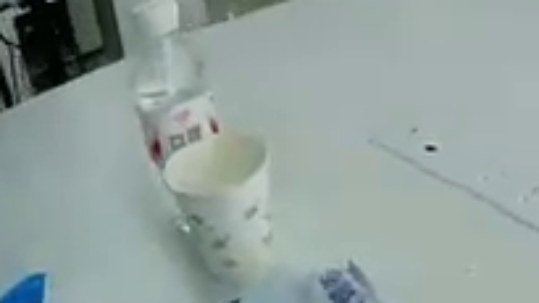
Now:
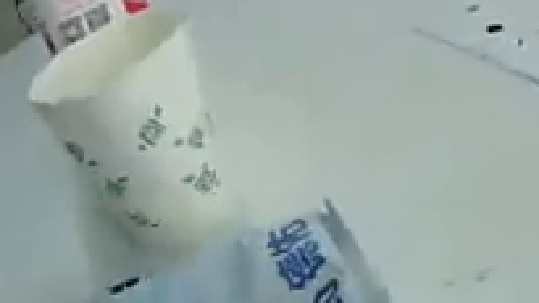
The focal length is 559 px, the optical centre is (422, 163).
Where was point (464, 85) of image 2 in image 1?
[411, 187]
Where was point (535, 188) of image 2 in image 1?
[456, 252]
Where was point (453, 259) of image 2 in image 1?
[415, 289]
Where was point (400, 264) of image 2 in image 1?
[387, 291]
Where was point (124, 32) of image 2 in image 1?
[219, 149]
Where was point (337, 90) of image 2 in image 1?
[329, 185]
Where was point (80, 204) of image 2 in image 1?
[153, 250]
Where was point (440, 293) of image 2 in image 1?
out of view
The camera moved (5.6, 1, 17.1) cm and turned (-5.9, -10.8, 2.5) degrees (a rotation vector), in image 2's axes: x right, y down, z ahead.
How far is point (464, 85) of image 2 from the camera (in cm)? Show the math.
In image 1: (411, 187)
Lens distortion: small
Corrected for the turn = (411, 187) rotated by (5.9, 10.8, -2.5) degrees = (517, 127)
Disparity in x = 517 − 464 = 53 px
Pixels from centre = 517 − 422 = 95 px
Depth = (focal length × move right − pixels from centre × move ahead) / disparity = (559 × 5.6 − 95 × 17.1) / 53 = (3130.4 − 1624.5) / 53 = 1505.9 / 53 = 28.4 cm
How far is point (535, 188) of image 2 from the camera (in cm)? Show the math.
In image 1: (456, 252)
Lens distortion: small
Corrected for the turn = (456, 252) rotated by (5.9, 10.8, -2.5) degrees = (566, 191)
Disparity in x = 566 − 535 = 31 px
Pixels from centre = 566 − 422 = 144 px
Depth = (focal length × move right − pixels from centre × move ahead) / disparity = (559 × 5.6 − 144 × 17.1) / 31 = (3130.4 − 2462.4) / 31 = 668 / 31 = 21.5 cm
